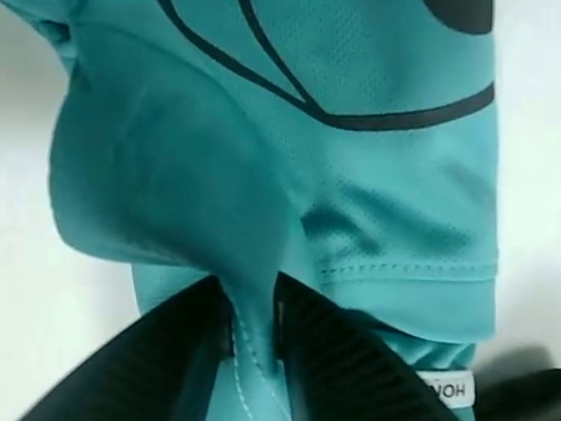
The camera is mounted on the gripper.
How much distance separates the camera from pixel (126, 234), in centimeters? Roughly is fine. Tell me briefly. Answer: The depth of pixel (126, 234) is 14 cm.
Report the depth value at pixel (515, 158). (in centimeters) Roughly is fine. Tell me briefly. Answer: The distance from the camera to pixel (515, 158) is 16 cm.
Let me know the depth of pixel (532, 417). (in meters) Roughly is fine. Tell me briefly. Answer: The camera sees pixel (532, 417) at a depth of 0.18 m.
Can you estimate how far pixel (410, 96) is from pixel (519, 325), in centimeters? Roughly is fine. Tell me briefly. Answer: The 3D distance between pixel (519, 325) and pixel (410, 96) comes to 9 cm.
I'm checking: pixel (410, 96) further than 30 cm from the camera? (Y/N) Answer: N
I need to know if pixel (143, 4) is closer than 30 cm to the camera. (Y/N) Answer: Y
